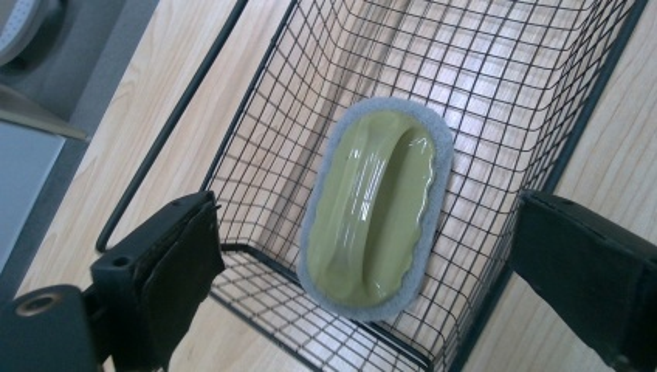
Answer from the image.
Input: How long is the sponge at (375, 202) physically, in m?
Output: 0.132 meters.
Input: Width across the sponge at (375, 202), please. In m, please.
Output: 0.077 meters.
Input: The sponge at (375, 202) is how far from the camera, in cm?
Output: 18.2 centimeters.
